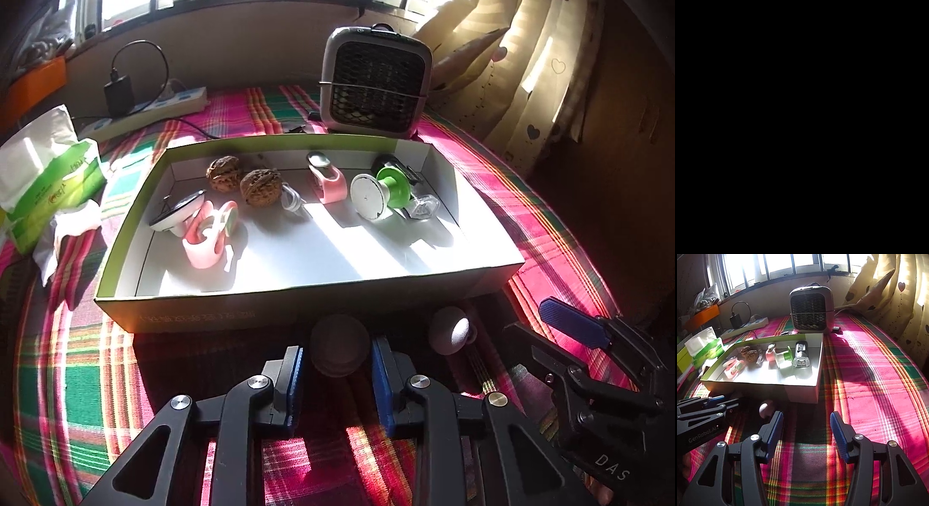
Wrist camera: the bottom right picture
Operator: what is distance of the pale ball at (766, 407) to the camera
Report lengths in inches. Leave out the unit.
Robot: 5.3
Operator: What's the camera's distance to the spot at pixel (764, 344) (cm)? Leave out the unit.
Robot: 26.6
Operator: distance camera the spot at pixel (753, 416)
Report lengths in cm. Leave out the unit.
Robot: 15.4
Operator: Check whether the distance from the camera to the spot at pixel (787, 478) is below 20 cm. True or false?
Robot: True.
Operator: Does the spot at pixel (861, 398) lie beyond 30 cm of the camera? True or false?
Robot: False.
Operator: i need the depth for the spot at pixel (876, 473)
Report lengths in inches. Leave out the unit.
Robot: 3.0
